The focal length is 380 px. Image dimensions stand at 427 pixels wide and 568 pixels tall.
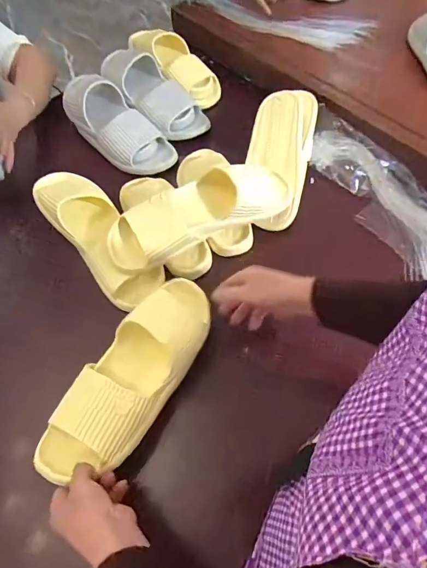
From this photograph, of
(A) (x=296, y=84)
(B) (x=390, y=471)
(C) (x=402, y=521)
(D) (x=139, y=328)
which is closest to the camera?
(C) (x=402, y=521)

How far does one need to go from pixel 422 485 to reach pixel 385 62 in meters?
0.878

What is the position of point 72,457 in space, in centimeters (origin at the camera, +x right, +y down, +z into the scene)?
(-16.9, 20.9, 45.9)

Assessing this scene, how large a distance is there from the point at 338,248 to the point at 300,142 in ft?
0.706

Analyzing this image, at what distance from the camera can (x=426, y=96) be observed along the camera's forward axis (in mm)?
743

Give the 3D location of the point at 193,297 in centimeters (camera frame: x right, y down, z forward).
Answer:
(-2.9, 1.9, 55.2)

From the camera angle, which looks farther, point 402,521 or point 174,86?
point 174,86

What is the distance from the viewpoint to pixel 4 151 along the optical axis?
73.1cm

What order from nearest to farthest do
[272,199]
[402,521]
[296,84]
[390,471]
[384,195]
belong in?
[402,521] → [390,471] → [272,199] → [384,195] → [296,84]

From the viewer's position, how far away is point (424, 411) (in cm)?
20.6

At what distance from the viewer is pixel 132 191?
0.689 m

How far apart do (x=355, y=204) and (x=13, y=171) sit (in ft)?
2.166

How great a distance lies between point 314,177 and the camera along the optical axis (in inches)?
28.61

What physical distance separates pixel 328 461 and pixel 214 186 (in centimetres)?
47.6

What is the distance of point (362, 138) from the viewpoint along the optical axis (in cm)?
71.4

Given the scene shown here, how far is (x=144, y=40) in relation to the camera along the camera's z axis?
0.890m

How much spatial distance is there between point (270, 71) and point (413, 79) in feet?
0.953

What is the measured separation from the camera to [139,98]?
83.7 centimetres

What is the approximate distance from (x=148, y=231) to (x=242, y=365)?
250 mm

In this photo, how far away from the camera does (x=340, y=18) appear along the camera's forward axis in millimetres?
874

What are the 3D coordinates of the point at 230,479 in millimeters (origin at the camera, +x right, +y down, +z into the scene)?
(24, 280, 547)

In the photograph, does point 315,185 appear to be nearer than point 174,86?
Yes
